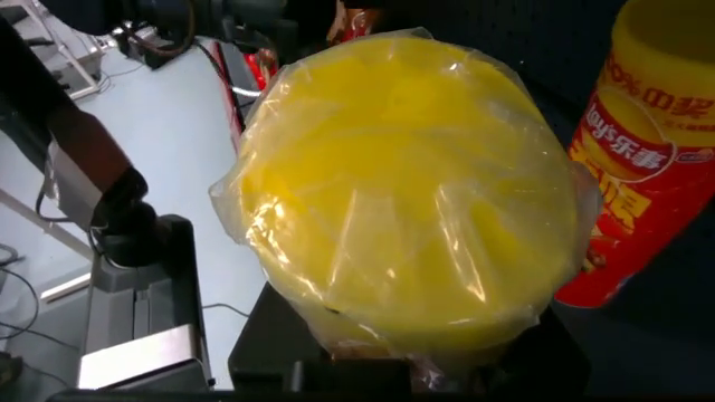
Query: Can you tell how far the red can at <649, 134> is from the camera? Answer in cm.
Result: 17cm
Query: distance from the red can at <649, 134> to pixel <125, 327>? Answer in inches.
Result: 23in
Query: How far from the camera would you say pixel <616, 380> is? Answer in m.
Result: 0.24m
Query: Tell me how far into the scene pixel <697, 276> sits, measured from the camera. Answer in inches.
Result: 10in
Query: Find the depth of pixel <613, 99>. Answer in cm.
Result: 17cm
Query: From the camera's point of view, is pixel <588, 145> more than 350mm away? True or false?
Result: false
